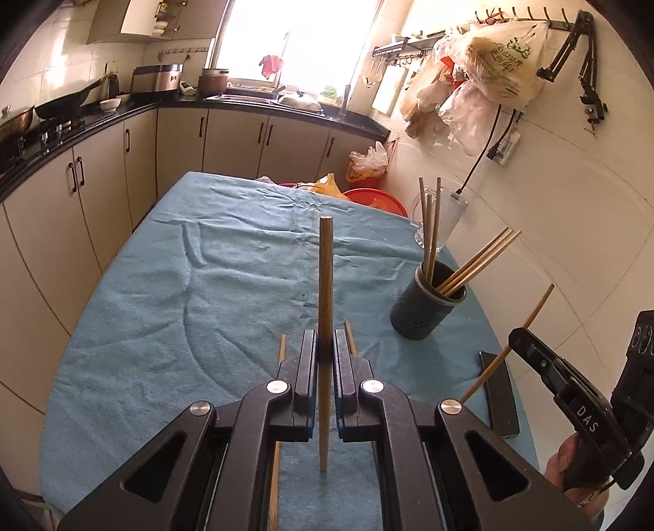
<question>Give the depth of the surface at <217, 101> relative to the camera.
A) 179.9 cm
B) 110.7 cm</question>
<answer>B)</answer>
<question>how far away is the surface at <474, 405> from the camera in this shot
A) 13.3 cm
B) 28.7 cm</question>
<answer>B)</answer>
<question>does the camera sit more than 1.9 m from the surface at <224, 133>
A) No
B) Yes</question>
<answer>A)</answer>
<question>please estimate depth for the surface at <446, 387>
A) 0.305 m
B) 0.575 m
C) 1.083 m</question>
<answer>A)</answer>
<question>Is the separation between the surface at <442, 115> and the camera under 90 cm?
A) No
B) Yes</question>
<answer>B)</answer>
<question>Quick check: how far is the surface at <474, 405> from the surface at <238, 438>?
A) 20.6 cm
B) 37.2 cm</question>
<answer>B)</answer>
